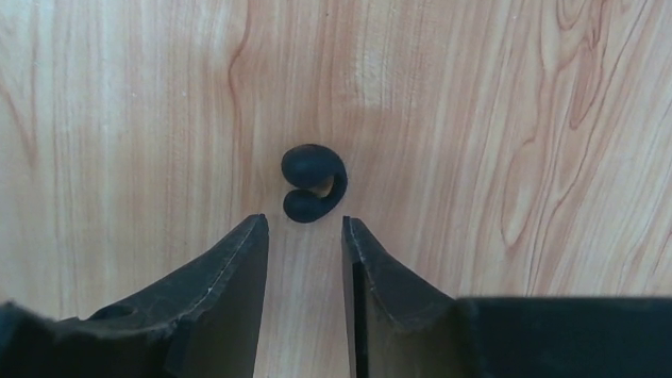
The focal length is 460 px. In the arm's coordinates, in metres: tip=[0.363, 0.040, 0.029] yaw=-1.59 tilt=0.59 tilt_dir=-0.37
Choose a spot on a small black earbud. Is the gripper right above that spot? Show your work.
Small black earbud: at (311, 162)
Spot straight below the gripper: (297, 218)
Error right in the image ≈ 0.005 m
Error up in the image ≈ 0.021 m
Image right, in the arm's axes = (cos(yaw), sin(yaw)) = (cos(-1.59), sin(-1.59)) = (-0.019, -1.000)
Image up, in the arm's axes = (-sin(yaw), cos(yaw)) = (1.000, -0.019)
Move = error right × image right + error up × image up = 0.005 × (-0.019, -1.000) + 0.021 × (1.000, -0.019) = (0.021, -0.005) m
New position = tip + move = (0.363, 0.040) + (0.021, -0.005) = (0.384, 0.035) m
Distance to move = √(0.021² + (-0.005)²) = 0.022 m
Lined up (within 0.02 m)? 0.022 ≥ 0.02, so no
